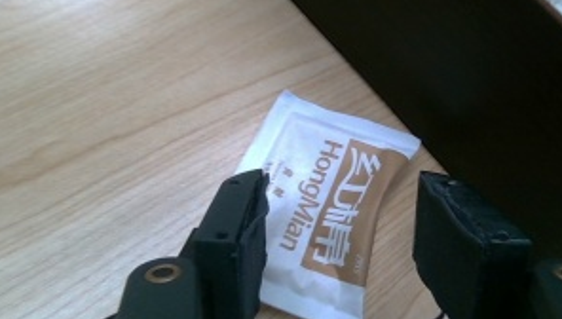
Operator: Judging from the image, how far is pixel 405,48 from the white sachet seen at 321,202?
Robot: 5.7 centimetres.
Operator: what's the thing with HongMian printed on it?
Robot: a small sealed packet
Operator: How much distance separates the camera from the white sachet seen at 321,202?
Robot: 12.4 centimetres.
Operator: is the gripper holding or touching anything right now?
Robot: nothing that I can see, jaws are open
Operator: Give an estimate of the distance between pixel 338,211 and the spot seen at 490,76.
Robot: 5.7 centimetres.
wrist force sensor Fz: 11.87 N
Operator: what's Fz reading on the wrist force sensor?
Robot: 11.87 N
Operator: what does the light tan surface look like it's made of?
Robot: It looks like wood or a wood-grain laminate.
